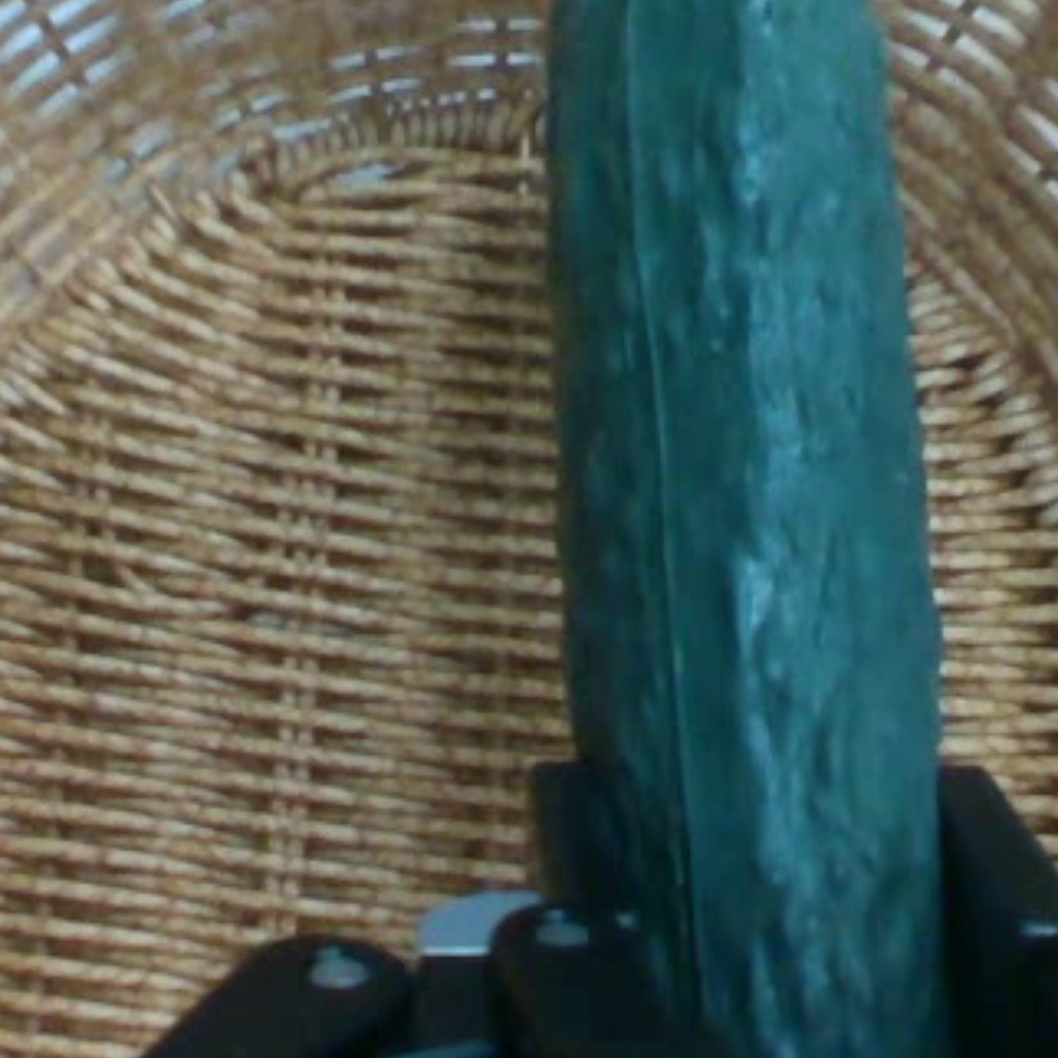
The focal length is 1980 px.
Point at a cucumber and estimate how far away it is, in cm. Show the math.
Position in the image: (747, 484)
Endpoints: (562, 482), (920, 459)
Size in the image = sqrt((920 - 562)^2 + (482 - 459)^2) = 359 px
Actual size ≈ 3.0 cm
Distance from the camera = focal length * actual size / size in the image = 1980 * 3.0 / 359 = 16.5 cm
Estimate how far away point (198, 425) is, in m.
0.29
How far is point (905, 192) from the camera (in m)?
0.28
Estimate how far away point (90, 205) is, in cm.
29.3
